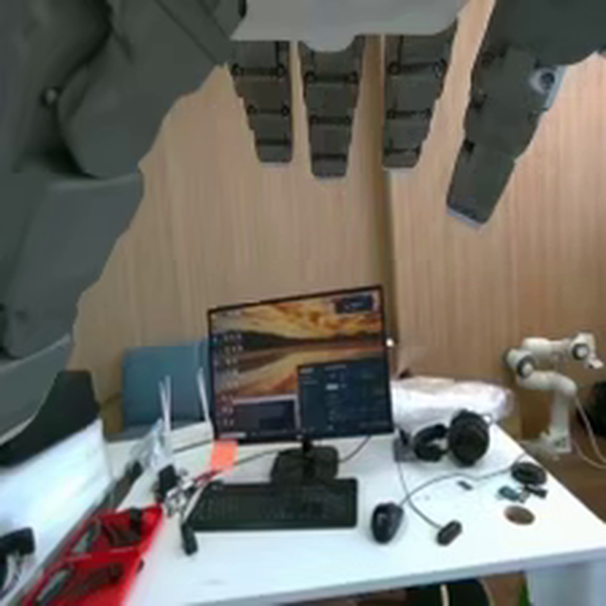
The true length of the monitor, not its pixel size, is 20.9 inches.
